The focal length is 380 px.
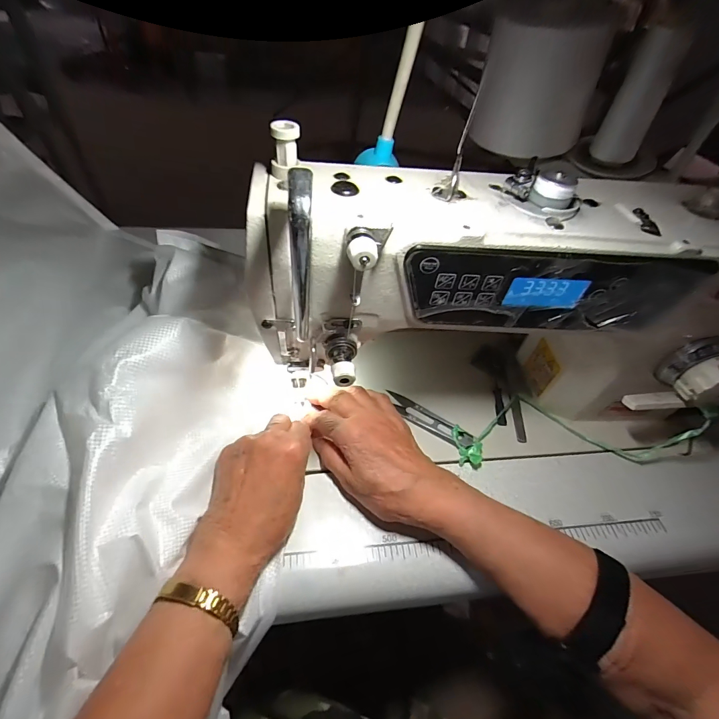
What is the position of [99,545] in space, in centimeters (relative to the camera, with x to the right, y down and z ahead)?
(-15.6, 11.2, 22.7)

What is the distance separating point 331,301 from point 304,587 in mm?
218

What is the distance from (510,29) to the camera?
0.466 meters

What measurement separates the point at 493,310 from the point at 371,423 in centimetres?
13.6

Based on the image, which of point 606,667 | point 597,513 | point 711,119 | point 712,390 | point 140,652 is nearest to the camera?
point 140,652

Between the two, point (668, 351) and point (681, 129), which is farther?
point (681, 129)

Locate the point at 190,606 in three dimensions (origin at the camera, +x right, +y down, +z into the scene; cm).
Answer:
(-10.2, 14.8, 22.6)

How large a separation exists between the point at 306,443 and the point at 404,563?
125 millimetres

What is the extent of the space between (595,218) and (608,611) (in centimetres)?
26.1

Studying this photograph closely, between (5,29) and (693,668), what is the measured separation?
2.038 m

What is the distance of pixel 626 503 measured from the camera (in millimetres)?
352

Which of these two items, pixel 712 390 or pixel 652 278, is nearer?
pixel 652 278

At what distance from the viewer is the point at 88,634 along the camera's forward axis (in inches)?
8.25

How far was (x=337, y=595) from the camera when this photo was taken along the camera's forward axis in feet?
0.957

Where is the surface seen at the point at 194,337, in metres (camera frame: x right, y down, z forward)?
(-0.134, -0.018, 0.306)

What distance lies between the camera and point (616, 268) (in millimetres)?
244

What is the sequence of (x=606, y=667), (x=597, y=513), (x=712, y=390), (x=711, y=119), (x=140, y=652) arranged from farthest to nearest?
1. (x=711, y=119)
2. (x=597, y=513)
3. (x=712, y=390)
4. (x=606, y=667)
5. (x=140, y=652)

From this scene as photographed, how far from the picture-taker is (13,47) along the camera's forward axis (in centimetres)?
120.4

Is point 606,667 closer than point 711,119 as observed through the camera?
Yes

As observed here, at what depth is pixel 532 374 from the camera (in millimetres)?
418

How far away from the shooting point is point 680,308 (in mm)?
280

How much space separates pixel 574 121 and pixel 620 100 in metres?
0.063

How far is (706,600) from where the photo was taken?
50.9 cm
